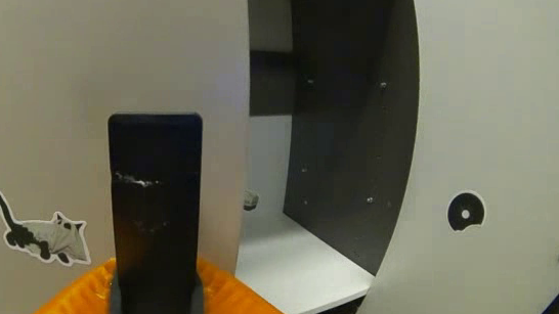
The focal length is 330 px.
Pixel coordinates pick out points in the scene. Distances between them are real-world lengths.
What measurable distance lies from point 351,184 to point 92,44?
17.7 centimetres

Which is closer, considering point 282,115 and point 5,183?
point 5,183

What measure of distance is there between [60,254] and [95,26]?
124 mm

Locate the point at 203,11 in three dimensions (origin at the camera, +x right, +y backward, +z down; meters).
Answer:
(-0.027, -0.118, -0.067)

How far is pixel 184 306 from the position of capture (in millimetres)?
113

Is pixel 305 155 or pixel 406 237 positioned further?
pixel 305 155

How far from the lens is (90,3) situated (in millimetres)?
101

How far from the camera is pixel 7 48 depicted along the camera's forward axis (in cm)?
9.2

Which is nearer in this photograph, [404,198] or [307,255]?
[404,198]

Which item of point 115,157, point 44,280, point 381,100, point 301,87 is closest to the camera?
point 115,157

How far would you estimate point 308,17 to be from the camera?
0.761 ft

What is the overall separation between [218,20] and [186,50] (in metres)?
0.020

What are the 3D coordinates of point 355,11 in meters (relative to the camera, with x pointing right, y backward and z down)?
(0.055, -0.183, -0.096)

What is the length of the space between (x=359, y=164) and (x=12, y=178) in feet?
0.634

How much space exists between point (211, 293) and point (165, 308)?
2.0 centimetres

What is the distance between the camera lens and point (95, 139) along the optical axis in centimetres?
11.8

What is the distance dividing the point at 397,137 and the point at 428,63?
47mm

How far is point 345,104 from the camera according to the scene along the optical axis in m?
0.214

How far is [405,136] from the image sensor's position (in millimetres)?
166

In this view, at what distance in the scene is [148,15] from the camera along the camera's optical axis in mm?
111

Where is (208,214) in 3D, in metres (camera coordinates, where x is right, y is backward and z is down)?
(-0.029, -0.137, 0.028)

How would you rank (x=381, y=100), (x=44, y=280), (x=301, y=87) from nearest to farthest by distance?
(x=44, y=280) → (x=381, y=100) → (x=301, y=87)

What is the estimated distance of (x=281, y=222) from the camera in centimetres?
28.1
